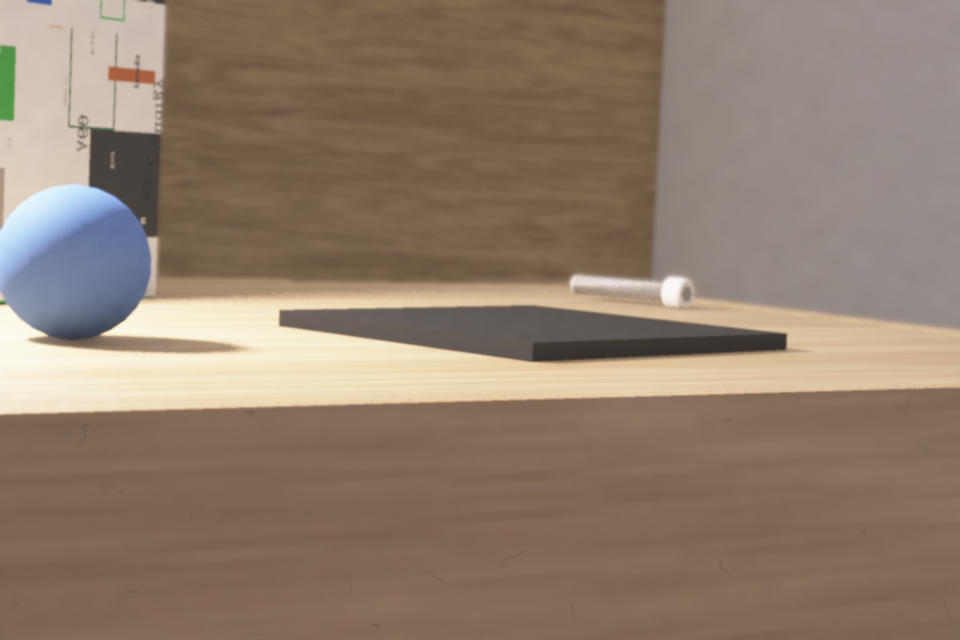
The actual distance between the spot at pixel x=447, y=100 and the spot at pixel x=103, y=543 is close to 393.8 centimeters.
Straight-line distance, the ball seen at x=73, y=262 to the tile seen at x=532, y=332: 10.0 centimeters.
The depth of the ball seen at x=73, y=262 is 38.4 centimeters.
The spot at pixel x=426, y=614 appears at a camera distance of 32.3 centimeters.
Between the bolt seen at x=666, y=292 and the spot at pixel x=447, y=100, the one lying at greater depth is the spot at pixel x=447, y=100.
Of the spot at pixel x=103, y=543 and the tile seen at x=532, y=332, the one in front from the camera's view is the spot at pixel x=103, y=543.
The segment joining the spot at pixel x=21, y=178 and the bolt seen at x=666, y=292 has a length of 19.8 centimeters.
